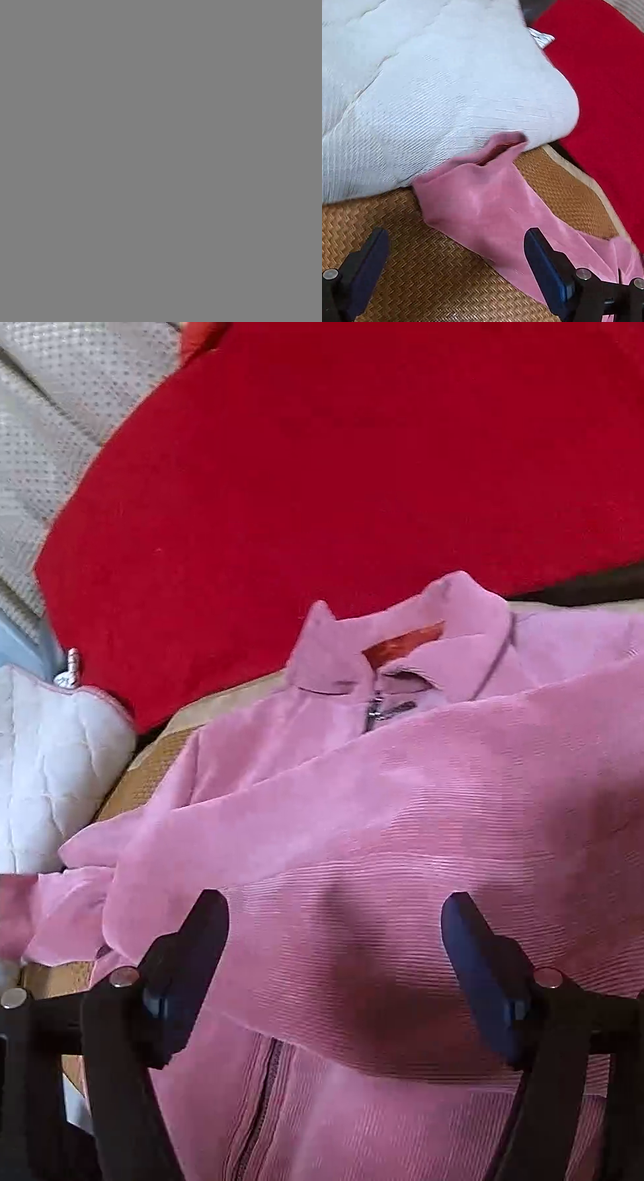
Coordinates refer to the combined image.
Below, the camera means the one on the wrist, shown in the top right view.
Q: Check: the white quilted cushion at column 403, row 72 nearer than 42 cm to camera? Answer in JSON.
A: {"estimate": true}
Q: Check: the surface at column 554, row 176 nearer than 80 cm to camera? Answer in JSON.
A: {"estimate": true}
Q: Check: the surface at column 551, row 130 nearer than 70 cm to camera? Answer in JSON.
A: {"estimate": true}
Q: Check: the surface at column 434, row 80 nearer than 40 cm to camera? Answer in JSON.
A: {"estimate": true}
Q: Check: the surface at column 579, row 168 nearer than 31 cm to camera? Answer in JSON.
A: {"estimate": false}
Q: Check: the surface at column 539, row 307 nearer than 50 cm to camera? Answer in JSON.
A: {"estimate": true}
